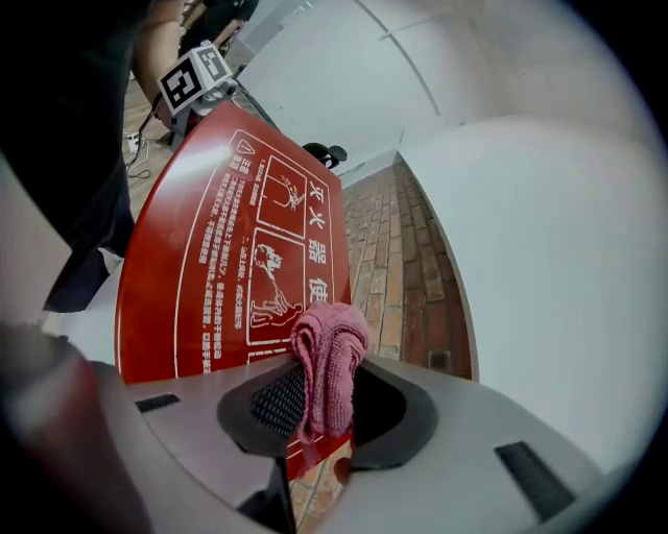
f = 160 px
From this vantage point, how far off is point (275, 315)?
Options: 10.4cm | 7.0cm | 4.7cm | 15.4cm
10.4cm
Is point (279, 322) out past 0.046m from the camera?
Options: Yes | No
Yes
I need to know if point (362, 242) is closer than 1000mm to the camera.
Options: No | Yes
Yes
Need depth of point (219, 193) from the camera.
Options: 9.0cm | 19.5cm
9.0cm
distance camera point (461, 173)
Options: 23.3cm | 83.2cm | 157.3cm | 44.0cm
44.0cm
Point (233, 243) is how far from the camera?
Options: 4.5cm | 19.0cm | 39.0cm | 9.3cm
9.3cm
